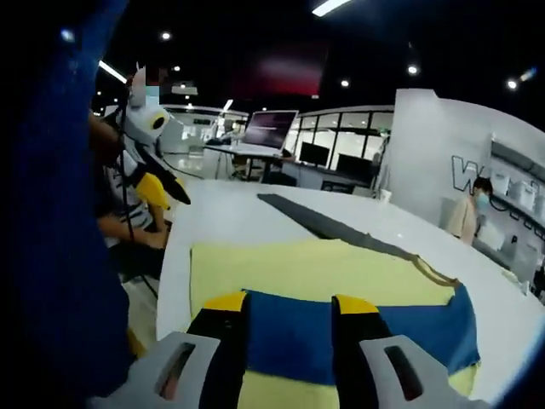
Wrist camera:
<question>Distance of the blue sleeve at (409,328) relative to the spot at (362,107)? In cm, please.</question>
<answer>roughly 457.7 cm</answer>
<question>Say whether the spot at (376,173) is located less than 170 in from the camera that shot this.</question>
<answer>yes</answer>
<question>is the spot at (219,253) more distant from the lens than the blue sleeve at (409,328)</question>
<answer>yes</answer>
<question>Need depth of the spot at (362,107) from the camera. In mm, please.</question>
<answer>roughly 3460 mm</answer>
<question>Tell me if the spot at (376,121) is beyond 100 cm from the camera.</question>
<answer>yes</answer>
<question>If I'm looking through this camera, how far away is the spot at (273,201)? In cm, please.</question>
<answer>roughly 52.9 cm</answer>
